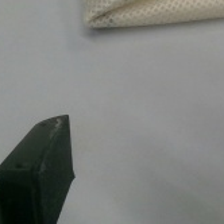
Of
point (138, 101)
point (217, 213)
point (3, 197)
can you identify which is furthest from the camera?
point (138, 101)

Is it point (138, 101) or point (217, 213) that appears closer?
point (217, 213)

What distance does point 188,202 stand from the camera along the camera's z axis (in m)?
0.144

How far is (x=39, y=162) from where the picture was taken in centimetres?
7.1

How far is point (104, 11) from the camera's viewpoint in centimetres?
22.0

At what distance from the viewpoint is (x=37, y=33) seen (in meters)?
0.241

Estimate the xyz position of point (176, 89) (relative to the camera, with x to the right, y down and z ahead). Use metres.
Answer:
(0.041, -0.014, 0.184)

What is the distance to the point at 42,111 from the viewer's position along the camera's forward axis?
0.195 meters

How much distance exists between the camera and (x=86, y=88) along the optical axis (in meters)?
0.199

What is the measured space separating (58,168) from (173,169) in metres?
0.086

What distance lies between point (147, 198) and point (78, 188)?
0.038 metres

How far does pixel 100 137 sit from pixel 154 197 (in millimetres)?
49

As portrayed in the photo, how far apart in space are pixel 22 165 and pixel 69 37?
176 mm

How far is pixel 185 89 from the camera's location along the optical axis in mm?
183

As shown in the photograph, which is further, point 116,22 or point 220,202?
point 116,22

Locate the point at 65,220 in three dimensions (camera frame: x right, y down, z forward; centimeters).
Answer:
(-2.4, 5.6, 15.2)

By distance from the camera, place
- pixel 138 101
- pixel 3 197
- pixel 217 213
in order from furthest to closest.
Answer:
pixel 138 101 → pixel 217 213 → pixel 3 197

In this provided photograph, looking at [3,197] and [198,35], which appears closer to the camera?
[3,197]

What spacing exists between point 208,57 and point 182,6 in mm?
45

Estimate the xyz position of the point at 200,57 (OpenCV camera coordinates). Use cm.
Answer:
(6.0, -3.7, 19.6)

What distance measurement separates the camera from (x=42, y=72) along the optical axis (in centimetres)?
21.5

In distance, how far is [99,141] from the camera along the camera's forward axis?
17.4 centimetres
